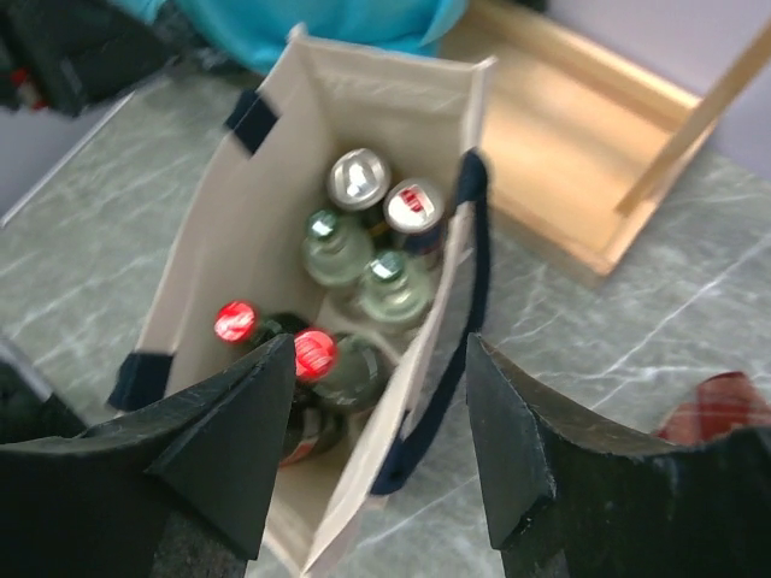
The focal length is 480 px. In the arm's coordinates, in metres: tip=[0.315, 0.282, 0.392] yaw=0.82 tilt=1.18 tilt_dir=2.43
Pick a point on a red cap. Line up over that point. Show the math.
Red cap: at (315, 346)
Where the gripper would land: (408, 384)
Offset right in the picture: about -0.047 m
Offset up in the picture: about 0.016 m
Picture right, in the arm's axes = (cos(yaw), sin(yaw)) = (cos(0.82), sin(0.82)) = (0.682, 0.731)
Picture up, in the arm's axes = (-sin(yaw), cos(yaw)) = (-0.731, 0.682)
Move = offset right * picture right + offset up * picture up = -0.047 * (0.682, 0.731) + 0.016 * (-0.731, 0.682) = (-0.044, -0.023) m
Goal = tip + move = (0.315, 0.282) + (-0.044, -0.023) = (0.271, 0.259) m
Distance to move = sqrt((-0.044)^2 + (-0.023)^2) = 0.050 m
Already lined up (within 0.02 m)? 0.050 >= 0.02, so no
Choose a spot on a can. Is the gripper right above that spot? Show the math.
Can: at (413, 207)
Where the gripper would land: (408, 384)
Offset right in the picture: about -0.005 m
Offset up in the picture: about 0.168 m
Picture right, in the arm's axes = (cos(yaw), sin(yaw)) = (cos(0.82), sin(0.82)) = (0.682, 0.731)
Picture up, in the arm's axes = (-sin(yaw), cos(yaw)) = (-0.731, 0.682)
Move = offset right * picture right + offset up * picture up = -0.005 * (0.682, 0.731) + 0.168 * (-0.731, 0.682) = (-0.126, 0.111) m
Goal = tip + move = (0.315, 0.282) + (-0.126, 0.111) = (0.189, 0.393) m
Distance to move = sqrt((-0.126)^2 + 0.111^2) = 0.168 m
Lined up (within 0.02 m)? 0.168 >= 0.02, so no
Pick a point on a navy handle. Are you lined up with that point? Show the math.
Navy handle: at (405, 454)
Where the gripper would land: (408, 384)
Offset right in the picture: about -0.004 m
Offset up in the picture: about -0.038 m
Picture right, in the arm's axes = (cos(yaw), sin(yaw)) = (cos(0.82), sin(0.82)) = (0.682, 0.731)
Picture up, in the arm's axes = (-sin(yaw), cos(yaw)) = (-0.731, 0.682)
Move = offset right * picture right + offset up * picture up = -0.004 * (0.682, 0.731) + (-0.038) * (-0.731, 0.682) = (0.025, -0.029) m
Goal = tip + move = (0.315, 0.282) + (0.025, -0.029) = (0.340, 0.253) m
Distance to move = sqrt(0.025^2 + (-0.029)^2) = 0.038 m
Lined up (within 0.02 m)? 0.038 >= 0.02, so no
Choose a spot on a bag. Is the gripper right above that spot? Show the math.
Bag: at (333, 96)
Where the gripper would land: (408, 384)
Offset right in the picture: about -0.062 m
Offset up in the picture: about 0.224 m
Picture right, in the arm's axes = (cos(yaw), sin(yaw)) = (cos(0.82), sin(0.82)) = (0.682, 0.731)
Picture up, in the arm's axes = (-sin(yaw), cos(yaw)) = (-0.731, 0.682)
Move = offset right * picture right + offset up * picture up = -0.062 * (0.682, 0.731) + 0.224 * (-0.731, 0.682) = (-0.206, 0.107) m
Goal = tip + move = (0.315, 0.282) + (-0.206, 0.107) = (0.109, 0.389) m
Distance to move = sqrt((-0.206)^2 + 0.107^2) = 0.232 m
Lined up (within 0.02 m)? 0.232 >= 0.02, so no
